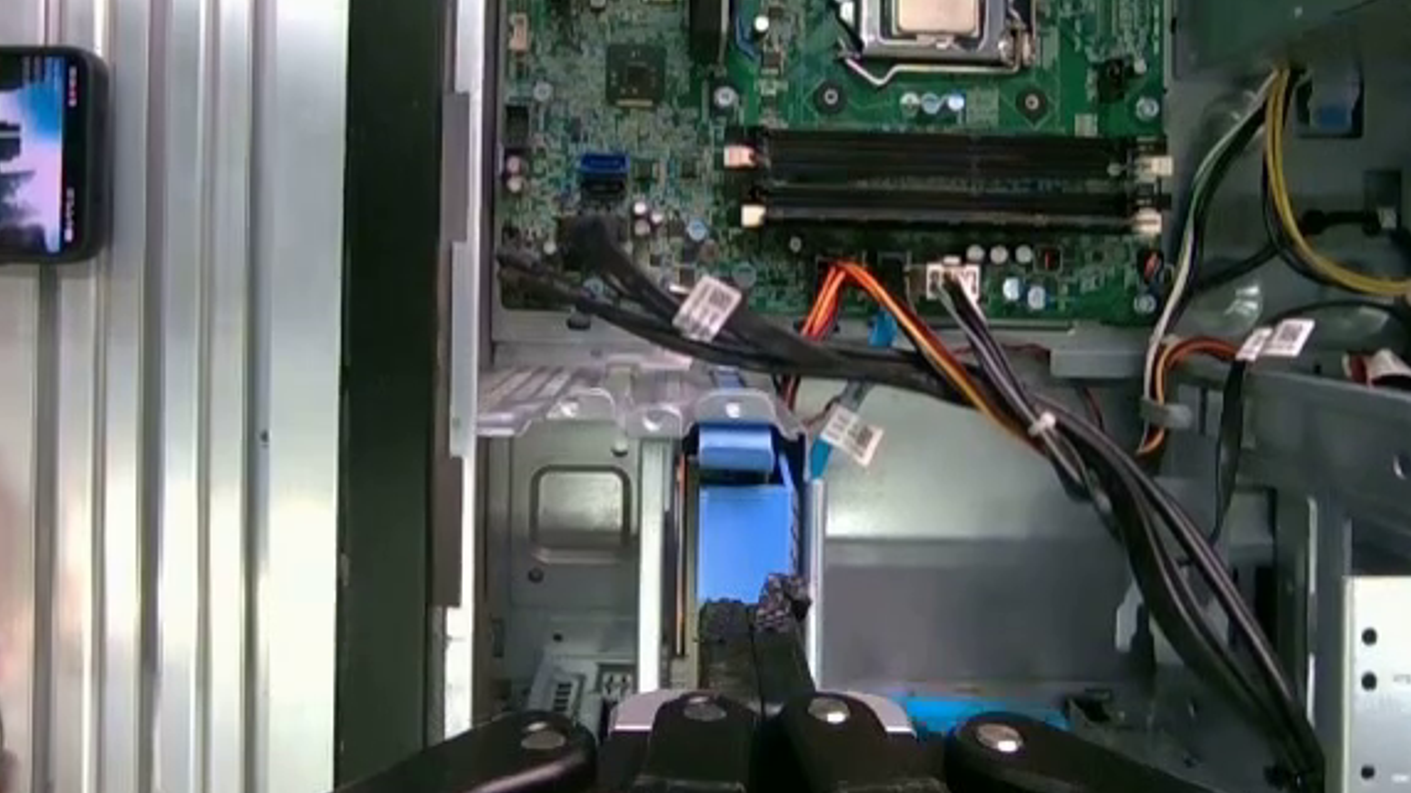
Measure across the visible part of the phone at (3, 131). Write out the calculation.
Real span ~ 7.9 cm
Edges: (3, 48), (3, 263)
Span in pixels = 263 - 48 = 215 px
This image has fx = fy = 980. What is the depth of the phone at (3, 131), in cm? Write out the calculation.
Distance = focal length * real span / span in pixels = 980 * 7.9 / 215 = 36.0 cm
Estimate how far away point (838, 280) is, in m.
0.325
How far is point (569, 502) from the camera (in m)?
0.368
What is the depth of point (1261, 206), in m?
0.371
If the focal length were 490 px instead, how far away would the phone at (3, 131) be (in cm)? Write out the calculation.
Distance = focal length * real span / span in pixels = 490 * 7.9 / 215 = 18.0 cm
